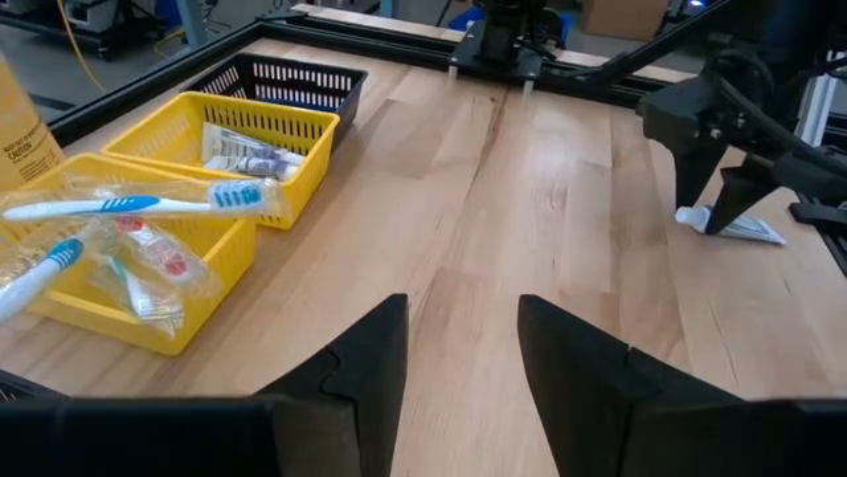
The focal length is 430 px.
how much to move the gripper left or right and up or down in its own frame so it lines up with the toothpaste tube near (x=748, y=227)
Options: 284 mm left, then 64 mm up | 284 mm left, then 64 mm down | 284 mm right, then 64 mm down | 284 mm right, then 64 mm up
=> 284 mm right, then 64 mm down
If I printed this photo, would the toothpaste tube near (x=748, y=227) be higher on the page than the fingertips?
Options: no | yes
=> yes
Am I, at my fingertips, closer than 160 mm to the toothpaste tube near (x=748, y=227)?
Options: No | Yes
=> No
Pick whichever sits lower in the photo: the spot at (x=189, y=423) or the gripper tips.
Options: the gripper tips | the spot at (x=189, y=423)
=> the spot at (x=189, y=423)
